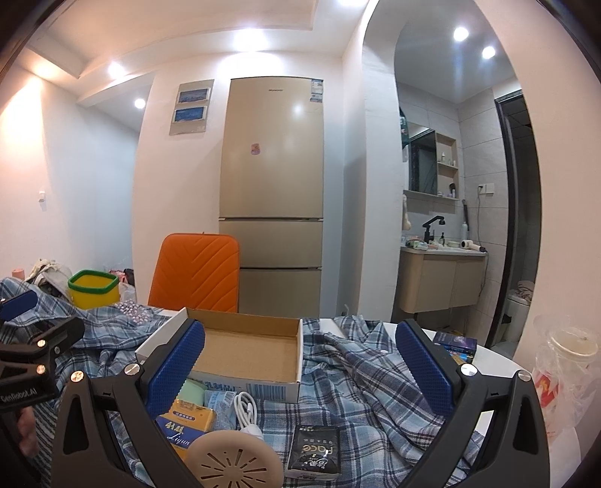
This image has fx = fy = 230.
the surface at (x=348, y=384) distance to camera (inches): 11.0
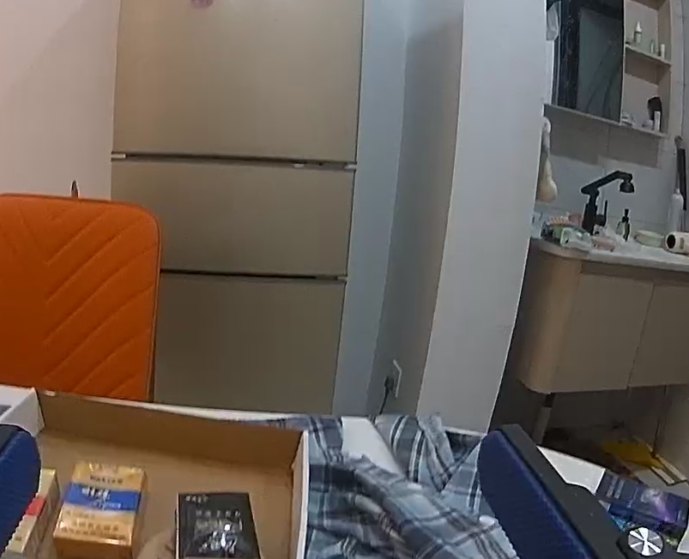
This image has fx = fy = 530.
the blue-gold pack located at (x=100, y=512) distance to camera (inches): 11.8
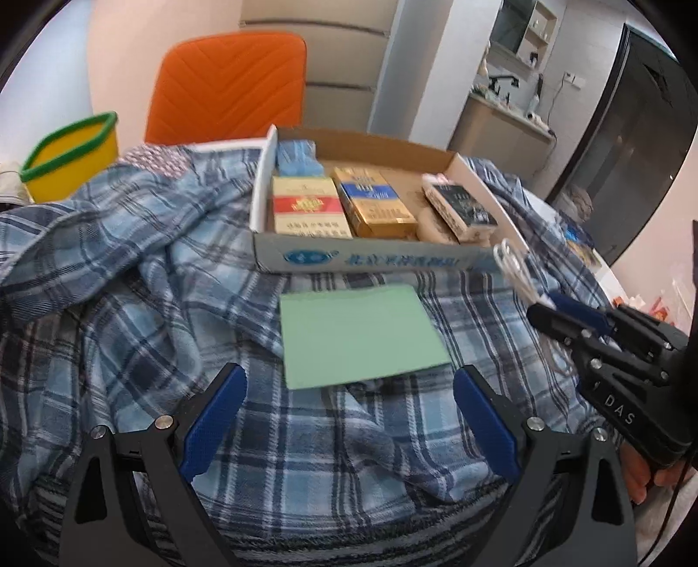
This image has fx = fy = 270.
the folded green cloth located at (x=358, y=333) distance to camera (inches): 6.1
